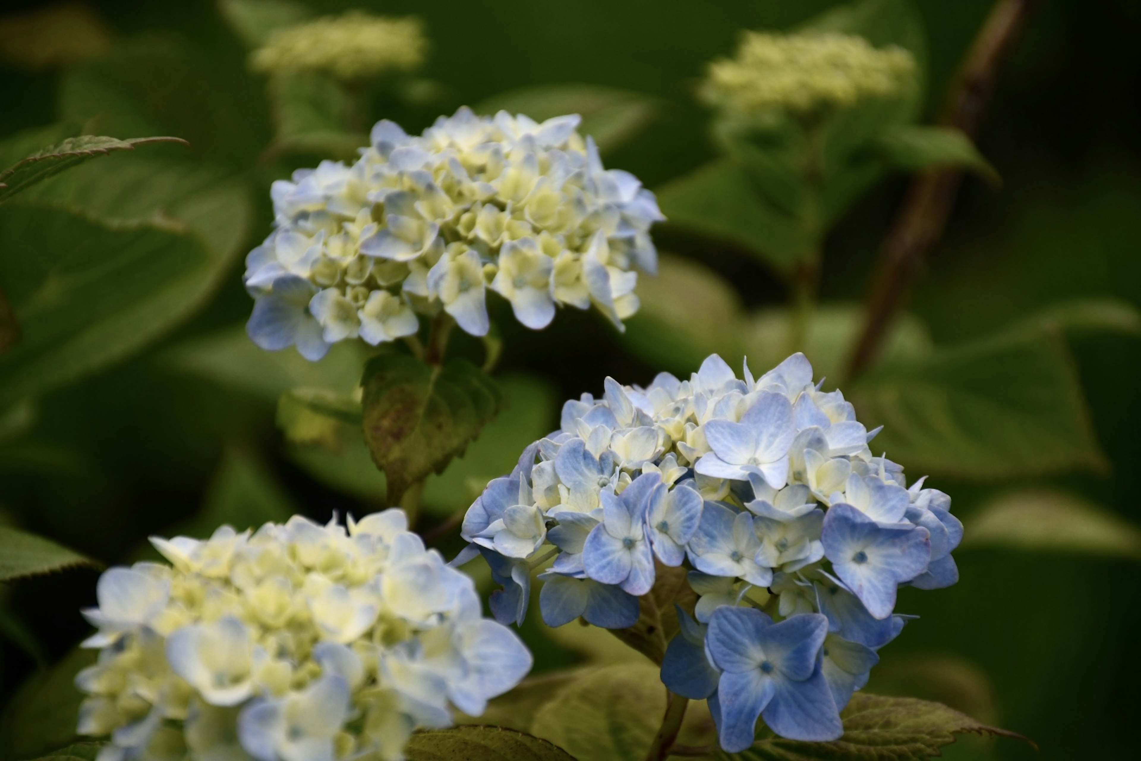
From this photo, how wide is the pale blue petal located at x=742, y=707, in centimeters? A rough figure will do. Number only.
2

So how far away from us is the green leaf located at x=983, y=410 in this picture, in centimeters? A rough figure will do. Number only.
63

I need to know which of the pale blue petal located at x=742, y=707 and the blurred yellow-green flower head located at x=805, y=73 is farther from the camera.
blurred yellow-green flower head

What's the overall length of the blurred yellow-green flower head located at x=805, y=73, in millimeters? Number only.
76

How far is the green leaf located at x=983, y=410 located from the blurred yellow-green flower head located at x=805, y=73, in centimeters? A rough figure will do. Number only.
17

